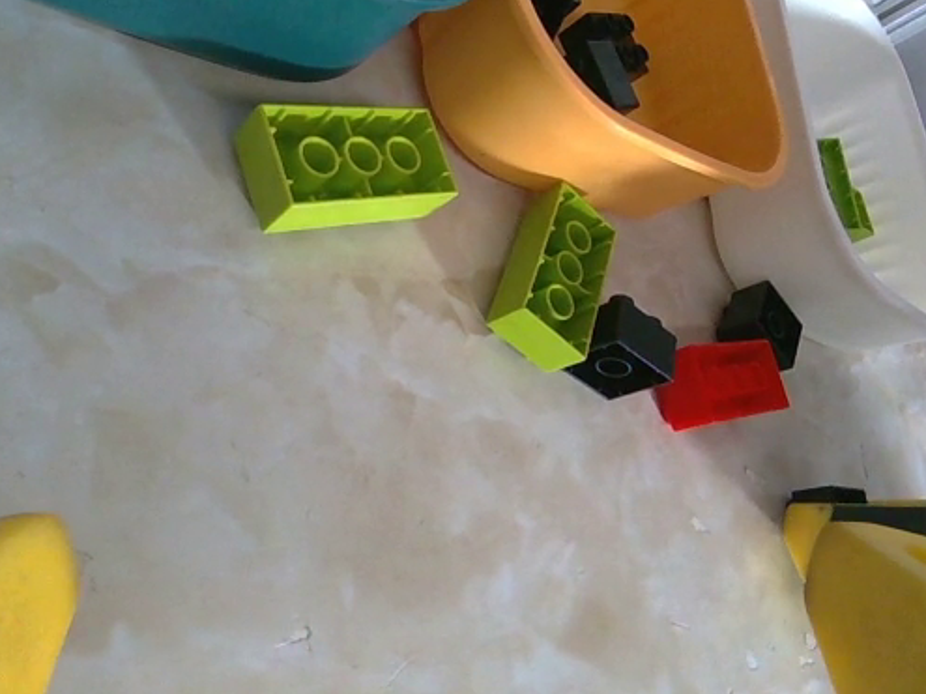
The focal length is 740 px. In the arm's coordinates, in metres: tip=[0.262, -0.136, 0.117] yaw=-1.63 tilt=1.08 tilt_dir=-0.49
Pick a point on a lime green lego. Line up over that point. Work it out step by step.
Lime green lego: at (320, 165)
Spot straight below the gripper: (154, 601)
Error right in the image ≈ 0.021 m
Error up in the image ≈ 0.119 m
Image right, in the arm's axes = (cos(yaw), sin(yaw)) = (cos(-1.63), sin(-1.63)) = (-0.059, -0.998)
Image up, in the arm's axes = (-sin(yaw), cos(yaw)) = (0.998, -0.059)
Move = error right × image right + error up × image up = 0.021 × (-0.059, -0.998) + 0.119 × (0.998, -0.059) = (0.118, -0.028) m
New position = tip + move = (0.262, -0.136) + (0.118, -0.028) = (0.380, -0.164) m
Length of the move = √(0.118² + (-0.028)²) = 0.121 m
Already lined up (within 0.02 m)? 0.121 ≥ 0.02, so no
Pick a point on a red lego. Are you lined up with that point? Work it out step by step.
Red lego: at (728, 380)
Spot straight below the gripper: (154, 601)
Error right in the image ≈ 0.210 m
Error up in the image ≈ 0.093 m
Image right, in the arm's axes = (cos(yaw), sin(yaw)) = (cos(-1.63), sin(-1.63)) = (-0.059, -0.998)
Image up, in the arm's axes = (-sin(yaw), cos(yaw)) = (0.998, -0.059)
Move = error right × image right + error up × image up = 0.210 × (-0.059, -0.998) + 0.093 × (0.998, -0.059) = (0.080, -0.215) m
New position = tip + move = (0.262, -0.136) + (0.080, -0.215) = (0.342, -0.351) m
Length of the move = √(0.080² + (-0.215)²) = 0.229 m
Lined up (within 0.02 m)? 0.229 ≥ 0.02, so no
